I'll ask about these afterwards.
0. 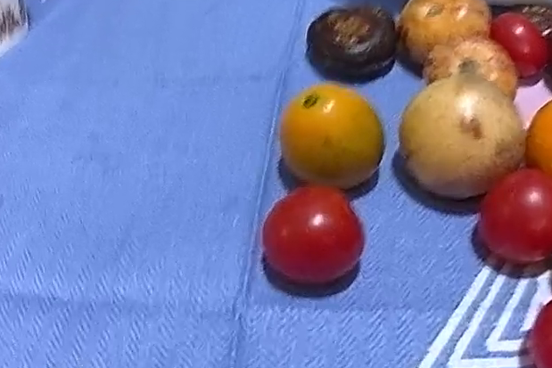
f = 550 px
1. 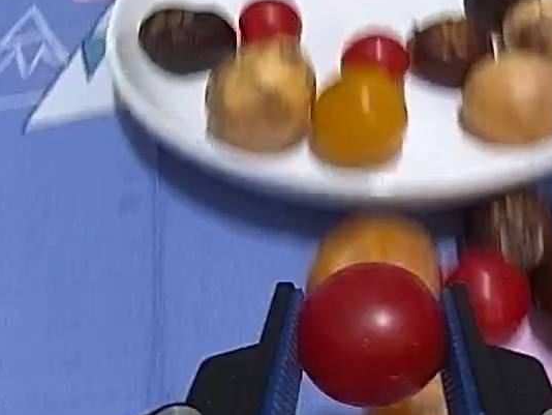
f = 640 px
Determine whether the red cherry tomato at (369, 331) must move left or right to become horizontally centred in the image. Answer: Left
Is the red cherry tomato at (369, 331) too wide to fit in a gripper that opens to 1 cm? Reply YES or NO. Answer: YES
